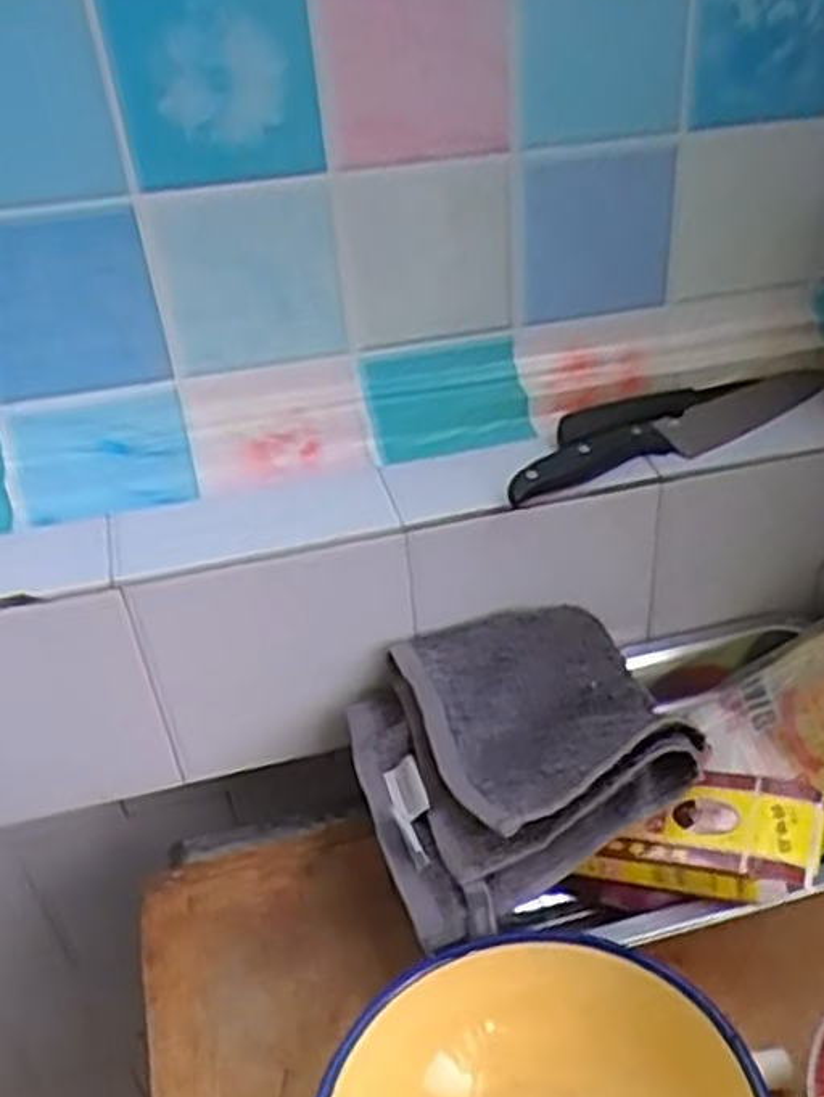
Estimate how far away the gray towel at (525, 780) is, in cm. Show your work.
Endpoints: (419, 944), (703, 735)
True size ~ 18.4 cm
Size in the image = sqrt((703 - 419)**2 + (944 - 735)**2) = 353 px
Focal length ~ 1050 px
Depth = focal length * true size / size in the image = 1050 * 18.4 / 353 = 54.7 cm
